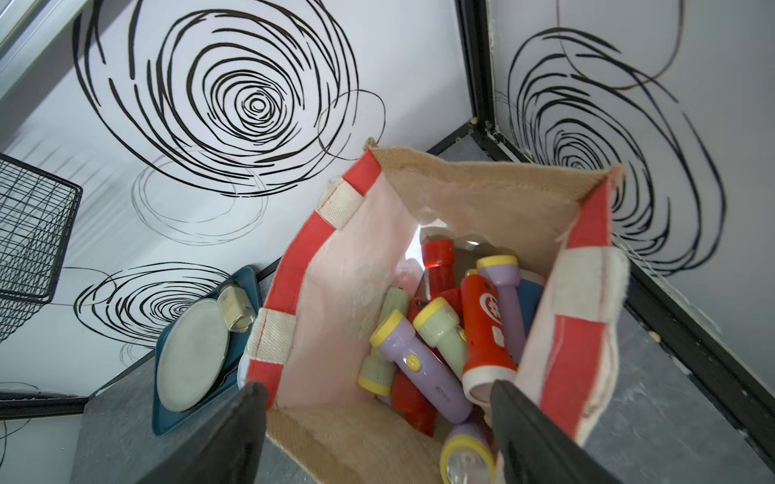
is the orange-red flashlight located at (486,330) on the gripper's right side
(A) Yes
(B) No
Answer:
A
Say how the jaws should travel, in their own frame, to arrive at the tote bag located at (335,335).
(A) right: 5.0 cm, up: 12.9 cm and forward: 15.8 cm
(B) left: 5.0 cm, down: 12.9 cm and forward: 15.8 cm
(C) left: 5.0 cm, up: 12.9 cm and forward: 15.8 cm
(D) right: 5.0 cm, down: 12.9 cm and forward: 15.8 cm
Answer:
B
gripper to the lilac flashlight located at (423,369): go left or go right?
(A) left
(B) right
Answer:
B
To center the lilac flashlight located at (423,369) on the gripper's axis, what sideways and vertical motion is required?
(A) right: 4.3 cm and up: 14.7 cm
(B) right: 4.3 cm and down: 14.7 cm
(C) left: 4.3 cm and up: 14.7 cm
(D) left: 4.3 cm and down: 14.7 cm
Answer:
B
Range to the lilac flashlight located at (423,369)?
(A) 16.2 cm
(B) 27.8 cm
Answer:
B
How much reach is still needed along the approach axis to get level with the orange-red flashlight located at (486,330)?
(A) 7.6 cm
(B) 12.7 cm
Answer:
B
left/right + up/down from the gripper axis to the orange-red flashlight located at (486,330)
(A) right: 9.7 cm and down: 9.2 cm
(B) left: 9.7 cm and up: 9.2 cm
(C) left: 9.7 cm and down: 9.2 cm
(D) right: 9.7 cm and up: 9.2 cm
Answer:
A
